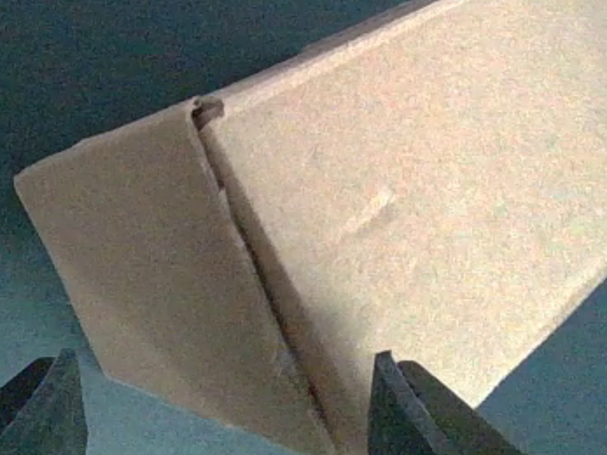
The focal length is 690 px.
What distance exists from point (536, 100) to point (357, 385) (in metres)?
0.069

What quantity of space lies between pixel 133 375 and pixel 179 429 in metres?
0.040

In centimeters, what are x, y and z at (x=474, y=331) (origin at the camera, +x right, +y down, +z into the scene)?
(2.7, 1.6, 11.7)

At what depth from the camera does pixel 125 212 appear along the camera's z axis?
12.9 centimetres

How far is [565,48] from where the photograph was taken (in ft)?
0.479

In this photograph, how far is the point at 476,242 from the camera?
0.121 m

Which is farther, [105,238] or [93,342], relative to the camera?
[93,342]

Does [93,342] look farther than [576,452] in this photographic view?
No

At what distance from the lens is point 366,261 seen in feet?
0.350

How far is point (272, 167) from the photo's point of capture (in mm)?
101

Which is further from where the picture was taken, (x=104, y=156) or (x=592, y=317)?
(x=592, y=317)

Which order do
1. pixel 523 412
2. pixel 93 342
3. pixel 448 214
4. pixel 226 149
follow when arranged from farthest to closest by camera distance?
pixel 523 412
pixel 93 342
pixel 448 214
pixel 226 149

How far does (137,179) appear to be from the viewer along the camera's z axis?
0.387ft

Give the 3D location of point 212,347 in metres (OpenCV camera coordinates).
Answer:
(-0.017, 0.021, 0.125)

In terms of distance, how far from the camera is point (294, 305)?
0.330 ft

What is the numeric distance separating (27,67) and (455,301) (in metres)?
0.130

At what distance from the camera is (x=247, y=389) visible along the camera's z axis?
0.121 metres

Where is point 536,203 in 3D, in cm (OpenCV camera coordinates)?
(4.2, -0.5, 13.1)

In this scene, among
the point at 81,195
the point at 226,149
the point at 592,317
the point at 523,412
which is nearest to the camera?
the point at 226,149

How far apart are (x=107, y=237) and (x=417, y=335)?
0.222ft

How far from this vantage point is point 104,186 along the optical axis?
0.429ft

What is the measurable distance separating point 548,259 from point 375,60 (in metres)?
0.049

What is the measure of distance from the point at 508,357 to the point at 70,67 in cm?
13.6
